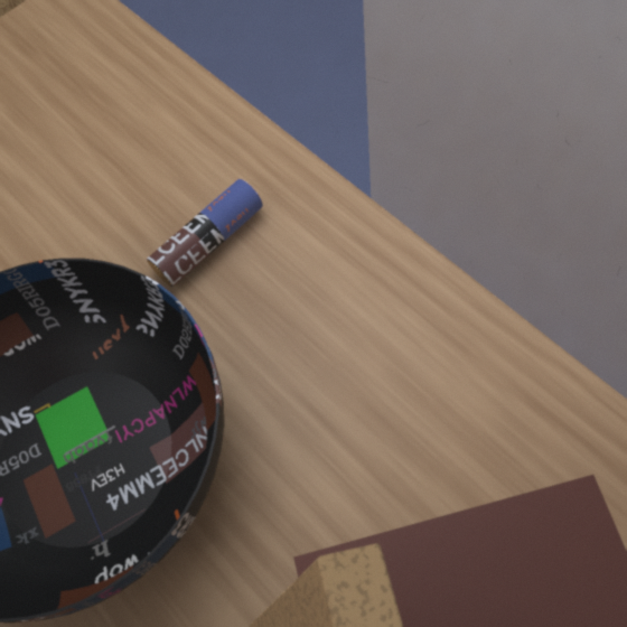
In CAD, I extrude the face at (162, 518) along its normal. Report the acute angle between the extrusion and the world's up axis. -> approximately 38 degrees
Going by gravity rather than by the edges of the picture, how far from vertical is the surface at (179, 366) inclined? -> approximately 47 degrees
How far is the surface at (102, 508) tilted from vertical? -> approximately 90 degrees
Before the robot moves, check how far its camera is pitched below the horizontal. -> approximately 63 degrees
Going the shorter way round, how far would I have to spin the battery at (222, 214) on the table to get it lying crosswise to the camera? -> approximately 46 degrees
